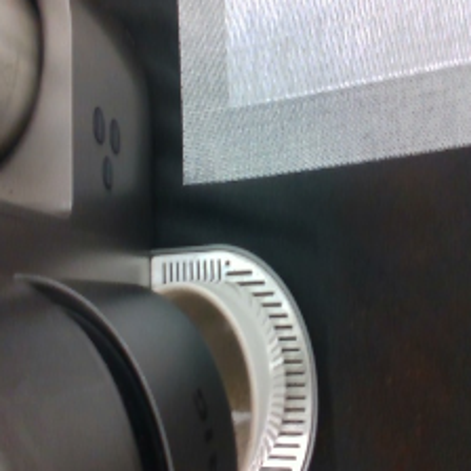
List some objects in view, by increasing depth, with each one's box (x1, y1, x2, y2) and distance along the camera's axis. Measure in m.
gray coffee machine: [0, 0, 318, 471]; 0.143 m
white cup: [160, 284, 284, 471]; 0.303 m
white cup: [0, 0, 40, 156]; 0.305 m
silver woven placemat: [179, 0, 471, 183]; 0.422 m

